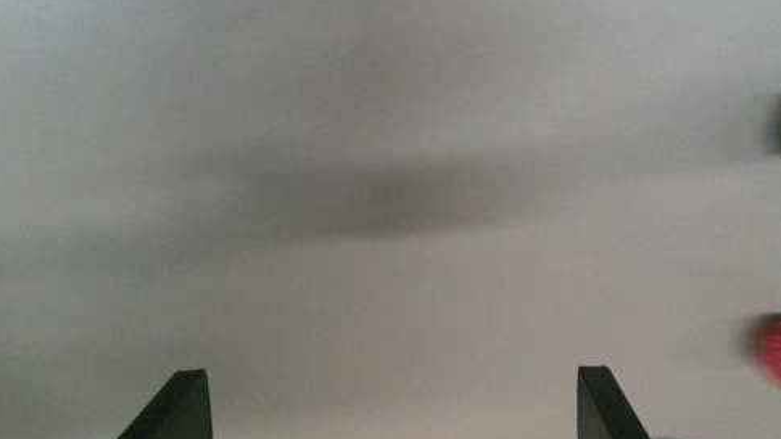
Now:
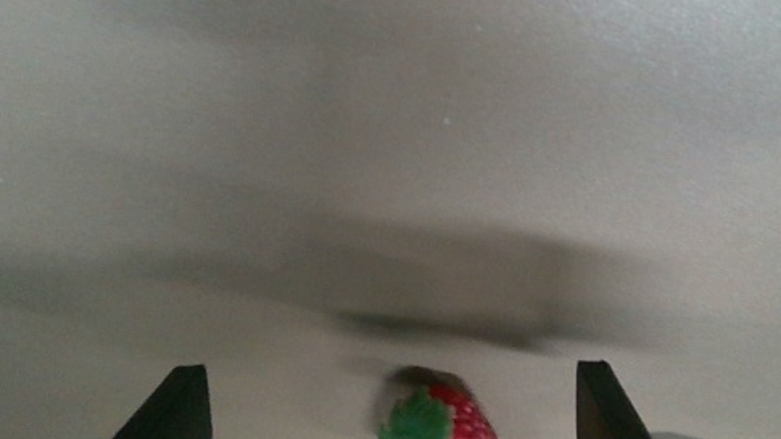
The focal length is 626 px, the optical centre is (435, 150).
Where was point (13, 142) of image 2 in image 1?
[497, 15]
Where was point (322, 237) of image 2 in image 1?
[729, 9]
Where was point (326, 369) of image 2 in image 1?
[744, 111]
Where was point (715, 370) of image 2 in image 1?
out of view
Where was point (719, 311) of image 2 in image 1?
out of view
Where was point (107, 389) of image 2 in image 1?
[582, 182]
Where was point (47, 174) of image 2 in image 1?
[523, 31]
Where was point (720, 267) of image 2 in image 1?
out of view
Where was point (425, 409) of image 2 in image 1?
out of view
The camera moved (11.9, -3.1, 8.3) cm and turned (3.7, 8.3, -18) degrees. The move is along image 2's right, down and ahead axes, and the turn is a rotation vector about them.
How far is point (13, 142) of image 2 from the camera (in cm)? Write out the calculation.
Same point in image 1: (497, 15)
Lens distortion: small
Corrected for the turn = (497, 15) rotated by (-3.7, -8.3, 18) degrees = (439, 68)
Disparity in x = 439 − 13 = 426 px
Pixels from centre = 439 − 435 = 4 px
Depth = (focal length × move right − pixels from centre × move ahead) ÷ disparity = (626 × 11.9 − 4 × 8.3) ÷ 426 = (7449.4 − 33.2) ÷ 426 = 7416.2 ÷ 426 = 17.4 cm
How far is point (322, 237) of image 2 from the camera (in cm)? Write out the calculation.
Same point in image 1: (729, 9)
Lens distortion: small
Corrected for the turn = (729, 9) rotated by (-3.7, -8.3, 18) degrees = (645, 135)
Disparity in x = 645 − 322 = 323 px
Pixels from centre = 645 − 435 = 210 px
Depth = (focal length × move right − pixels from centre × move ahead) ÷ disparity = (626 × 11.9 − 210 × 8.3) ÷ 323 = (7449.4 − 1743) ÷ 323 = 5706.4 ÷ 323 = 17.7 cm
